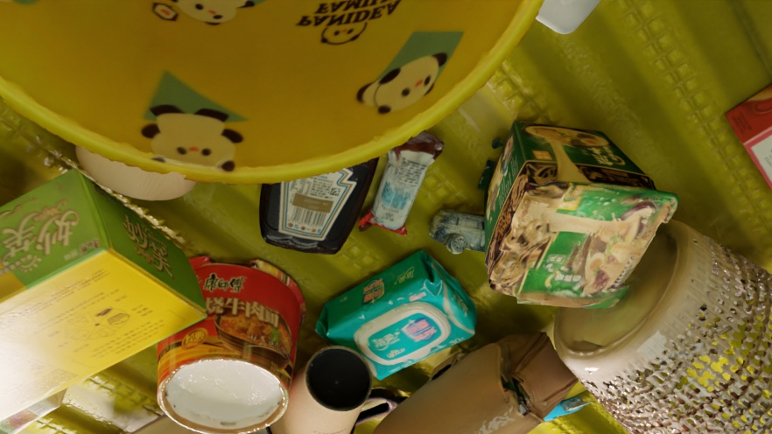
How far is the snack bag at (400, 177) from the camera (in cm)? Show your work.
Endpoints: (425, 131), (383, 228)
True size: about 8.4 cm
Size in the image = sqrt((425 - 383)^2 + (228 - 131)^2) = 106 px
Focal length: about 800 px
Depth = focal length * true size / size in the image = 800 * 8.4 / 106 = 63.4 cm
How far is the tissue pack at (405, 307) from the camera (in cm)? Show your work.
Endpoints: (330, 342), (451, 275)
True size: about 12.7 cm
Size in the image = sqrt((451 - 330)^2 + (342 - 275)^2) = 138 px
Depth = focal length * true size / size in the image = 800 * 12.7 / 138 = 73.6 cm
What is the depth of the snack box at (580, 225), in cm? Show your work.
Endpoints: (485, 209), (676, 209)
True size: about 14.6 cm
Size in the image = 676 - 485 = 191 px
Depth = focal length * true size / size in the image = 800 * 14.6 / 191 = 61.2 cm
